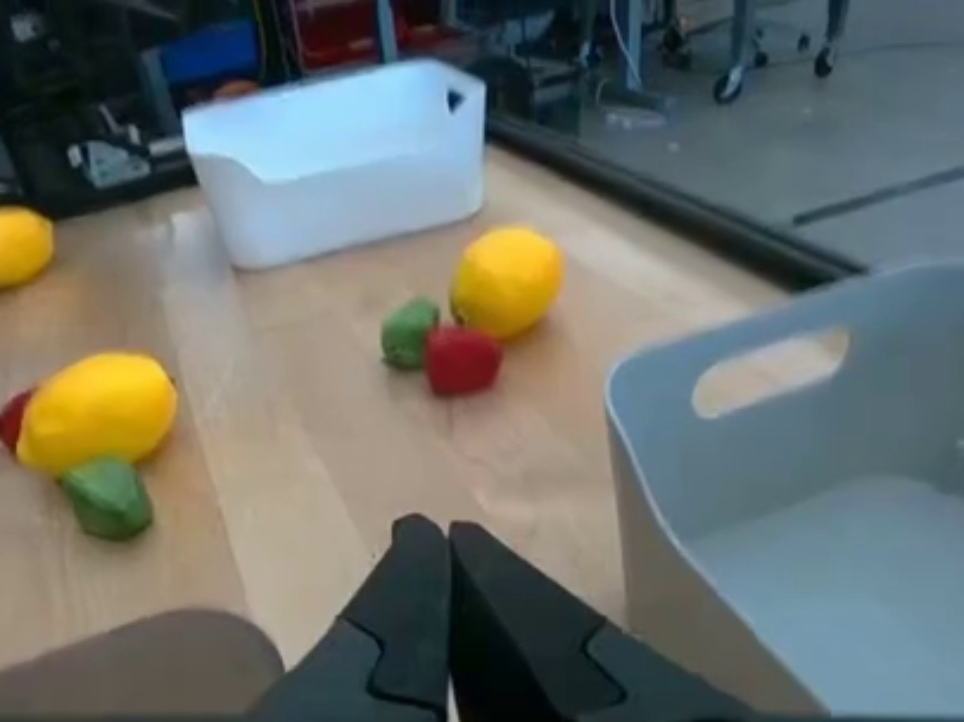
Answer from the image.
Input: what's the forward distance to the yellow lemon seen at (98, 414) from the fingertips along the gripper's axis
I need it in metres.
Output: Close to 0.209 metres.
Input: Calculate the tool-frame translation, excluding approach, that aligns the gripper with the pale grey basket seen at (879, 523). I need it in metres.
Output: It's 0.153 metres right and 0.065 metres down in the gripper's frame.
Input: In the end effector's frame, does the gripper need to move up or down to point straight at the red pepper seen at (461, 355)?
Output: In gripper coordinates, pointing straight at the red pepper seen at (461, 355) requires the gripper to move down.
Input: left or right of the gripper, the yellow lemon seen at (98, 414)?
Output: Hmm, left.
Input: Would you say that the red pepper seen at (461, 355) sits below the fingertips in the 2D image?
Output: No.
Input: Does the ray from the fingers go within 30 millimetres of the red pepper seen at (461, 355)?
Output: no
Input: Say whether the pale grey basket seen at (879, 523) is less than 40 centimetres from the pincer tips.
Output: yes
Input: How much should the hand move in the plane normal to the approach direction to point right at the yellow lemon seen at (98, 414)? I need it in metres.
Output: Aligning the claw with the yellow lemon seen at (98, 414) in the gripper's own frame takes 0.130 metres left and 0.057 metres down.
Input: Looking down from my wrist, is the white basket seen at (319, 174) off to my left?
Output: yes
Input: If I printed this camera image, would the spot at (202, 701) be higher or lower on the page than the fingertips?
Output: The spot at (202, 701) is lower in the camera image.
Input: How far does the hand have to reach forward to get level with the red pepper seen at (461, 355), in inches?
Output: 9.4 inches.
